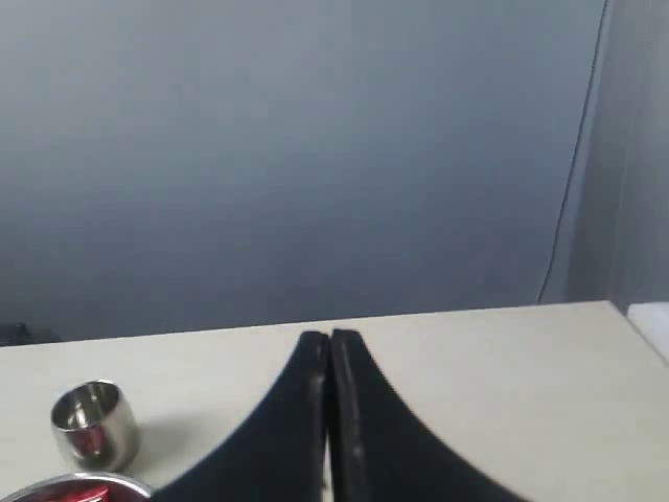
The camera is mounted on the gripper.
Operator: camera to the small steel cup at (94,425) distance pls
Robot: 49.2 centimeters
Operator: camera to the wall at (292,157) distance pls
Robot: 86.4 centimeters
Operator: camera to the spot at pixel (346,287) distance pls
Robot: 98.5 centimeters
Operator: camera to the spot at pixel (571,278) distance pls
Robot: 100.3 centimeters
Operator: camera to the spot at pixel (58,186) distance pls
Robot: 86.7 centimeters
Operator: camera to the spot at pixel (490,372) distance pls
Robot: 61.2 centimeters
